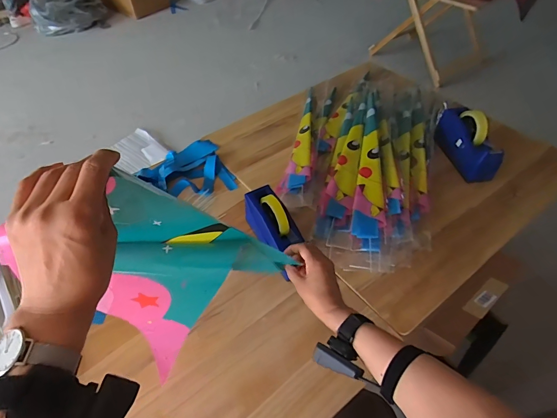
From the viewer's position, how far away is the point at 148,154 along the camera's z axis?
188.2cm

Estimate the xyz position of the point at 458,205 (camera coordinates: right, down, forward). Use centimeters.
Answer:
(51.3, -0.9, 101.5)

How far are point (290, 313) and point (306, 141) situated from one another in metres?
0.513

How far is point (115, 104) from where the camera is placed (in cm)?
247.8

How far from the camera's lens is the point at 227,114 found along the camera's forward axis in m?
2.313

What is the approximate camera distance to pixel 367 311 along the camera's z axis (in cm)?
72.3

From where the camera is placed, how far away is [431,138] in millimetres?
1030

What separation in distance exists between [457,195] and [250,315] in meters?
0.706

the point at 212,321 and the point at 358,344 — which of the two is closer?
the point at 358,344

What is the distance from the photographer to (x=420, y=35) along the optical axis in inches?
85.60

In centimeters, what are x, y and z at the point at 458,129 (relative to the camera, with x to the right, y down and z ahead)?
(48.8, -21.7, 96.7)

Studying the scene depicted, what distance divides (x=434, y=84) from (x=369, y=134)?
163.9cm

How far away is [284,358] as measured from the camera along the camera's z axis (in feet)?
2.152

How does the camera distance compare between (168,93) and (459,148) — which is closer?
(459,148)

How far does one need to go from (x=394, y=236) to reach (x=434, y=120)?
1.660ft

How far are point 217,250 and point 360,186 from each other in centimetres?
48.7

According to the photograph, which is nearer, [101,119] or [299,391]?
[299,391]

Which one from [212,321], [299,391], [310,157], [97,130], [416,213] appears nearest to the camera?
[299,391]

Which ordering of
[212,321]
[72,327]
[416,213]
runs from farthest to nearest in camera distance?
1. [416,213]
2. [212,321]
3. [72,327]

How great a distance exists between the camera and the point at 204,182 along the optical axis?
0.961 metres

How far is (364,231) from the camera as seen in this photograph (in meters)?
0.782

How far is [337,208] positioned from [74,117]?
2.365 metres

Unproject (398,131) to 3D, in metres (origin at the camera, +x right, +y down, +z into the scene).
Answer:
(0.342, -0.220, 1.002)
